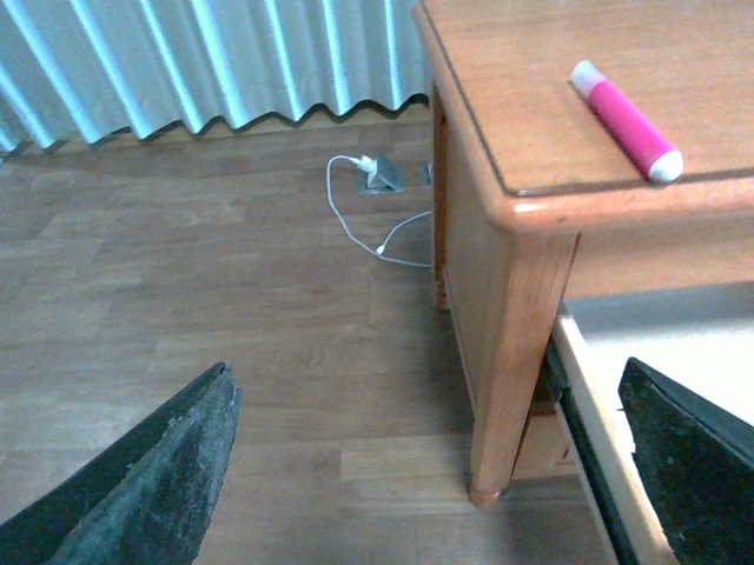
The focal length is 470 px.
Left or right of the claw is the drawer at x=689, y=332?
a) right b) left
a

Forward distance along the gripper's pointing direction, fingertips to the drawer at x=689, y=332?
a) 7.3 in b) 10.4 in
b

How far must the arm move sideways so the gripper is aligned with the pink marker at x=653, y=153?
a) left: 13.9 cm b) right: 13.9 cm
b

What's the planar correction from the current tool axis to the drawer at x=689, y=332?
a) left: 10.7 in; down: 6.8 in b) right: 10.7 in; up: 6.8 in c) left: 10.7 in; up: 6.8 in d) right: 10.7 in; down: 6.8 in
d

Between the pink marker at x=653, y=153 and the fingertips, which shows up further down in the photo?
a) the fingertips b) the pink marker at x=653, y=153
a

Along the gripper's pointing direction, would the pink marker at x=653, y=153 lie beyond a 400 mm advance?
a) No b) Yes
a

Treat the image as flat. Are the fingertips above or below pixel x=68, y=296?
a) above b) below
b

